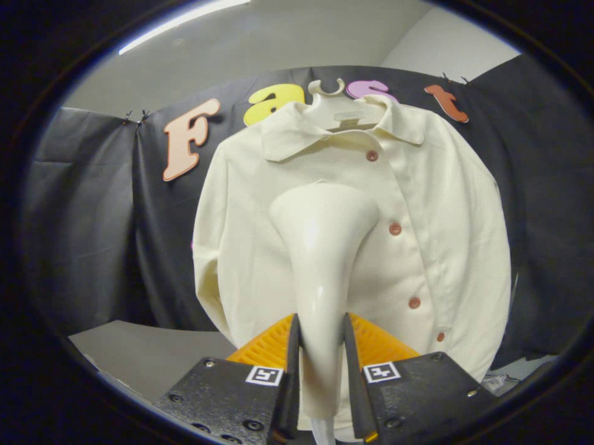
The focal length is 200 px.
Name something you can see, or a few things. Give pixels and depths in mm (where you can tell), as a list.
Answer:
- shirt (448,235): 186 mm
- garment steamer (320,260): 142 mm
- hanger (328,105)

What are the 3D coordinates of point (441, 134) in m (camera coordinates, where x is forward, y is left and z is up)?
(0.226, -0.216, 0.163)

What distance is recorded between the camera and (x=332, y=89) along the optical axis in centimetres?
59.5

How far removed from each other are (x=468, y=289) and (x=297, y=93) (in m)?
0.791

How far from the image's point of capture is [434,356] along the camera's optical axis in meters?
0.050

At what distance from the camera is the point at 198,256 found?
8.23 inches

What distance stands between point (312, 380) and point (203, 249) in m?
0.184

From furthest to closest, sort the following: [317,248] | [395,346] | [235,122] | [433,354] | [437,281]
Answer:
[235,122] → [437,281] → [317,248] → [395,346] → [433,354]

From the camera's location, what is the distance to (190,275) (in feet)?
1.863

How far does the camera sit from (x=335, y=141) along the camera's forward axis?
8.51 inches

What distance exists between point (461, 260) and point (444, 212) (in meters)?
0.071

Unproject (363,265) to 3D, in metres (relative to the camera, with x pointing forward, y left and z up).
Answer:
(0.189, -0.065, -0.049)

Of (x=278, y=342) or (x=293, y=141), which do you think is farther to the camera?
(x=293, y=141)

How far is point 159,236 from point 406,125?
0.735m

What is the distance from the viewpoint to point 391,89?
56.9cm

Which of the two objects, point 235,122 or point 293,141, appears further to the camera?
point 235,122

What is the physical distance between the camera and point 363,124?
0.230 meters

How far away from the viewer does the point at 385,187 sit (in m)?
0.201
